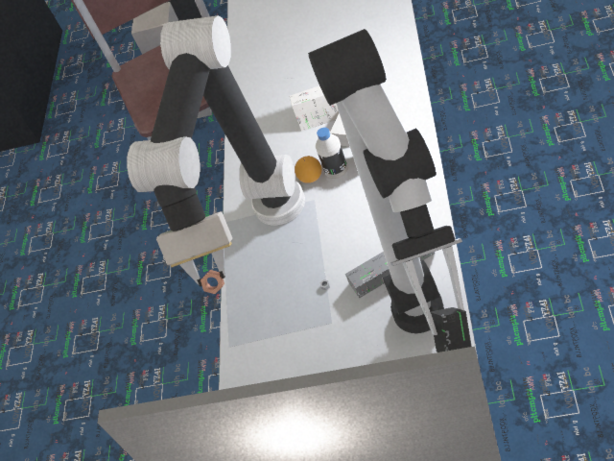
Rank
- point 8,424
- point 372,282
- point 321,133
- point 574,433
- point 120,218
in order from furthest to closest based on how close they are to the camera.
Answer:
point 120,218 → point 8,424 → point 574,433 → point 321,133 → point 372,282

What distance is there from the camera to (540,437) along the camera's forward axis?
2.512m

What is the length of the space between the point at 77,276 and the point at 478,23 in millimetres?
1874

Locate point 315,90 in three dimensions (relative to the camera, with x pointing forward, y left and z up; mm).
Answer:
(2220, -20, 347)

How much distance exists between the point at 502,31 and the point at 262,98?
1531 mm

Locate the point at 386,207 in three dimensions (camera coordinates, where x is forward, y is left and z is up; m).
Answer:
(1.519, -0.135, 0.038)

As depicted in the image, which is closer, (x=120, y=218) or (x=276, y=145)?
(x=276, y=145)

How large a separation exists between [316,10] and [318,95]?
1.540 ft

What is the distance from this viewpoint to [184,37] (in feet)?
5.445

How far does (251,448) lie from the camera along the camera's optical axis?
1405 millimetres

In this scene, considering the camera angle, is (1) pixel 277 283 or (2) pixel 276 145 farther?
(2) pixel 276 145

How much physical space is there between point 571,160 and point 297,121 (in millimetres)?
1245

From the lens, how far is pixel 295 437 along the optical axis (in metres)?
1.380

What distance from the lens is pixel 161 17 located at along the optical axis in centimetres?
336.5

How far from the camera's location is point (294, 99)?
7.287ft

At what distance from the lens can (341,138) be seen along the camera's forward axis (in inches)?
86.22

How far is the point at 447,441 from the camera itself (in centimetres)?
141.2

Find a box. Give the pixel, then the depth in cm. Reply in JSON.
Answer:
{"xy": [451, 329], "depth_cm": 137.8}
